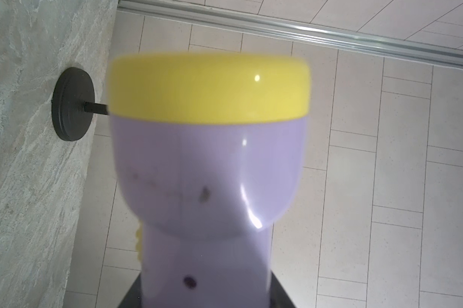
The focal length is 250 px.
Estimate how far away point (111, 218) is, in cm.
57.7
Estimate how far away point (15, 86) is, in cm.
29.1
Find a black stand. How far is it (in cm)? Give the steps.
Pixel: (71, 104)
Opposite edges: (58, 77), (87, 130)
Span in the image = √((87 - 58)² + (130 - 77)²) = 60 px
Actual span ≈ 10.1 cm
Distance from the camera = focal length · actual span / span in the image = 250 · 10.1 / 60 = 42.1 cm
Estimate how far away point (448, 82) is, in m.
0.657
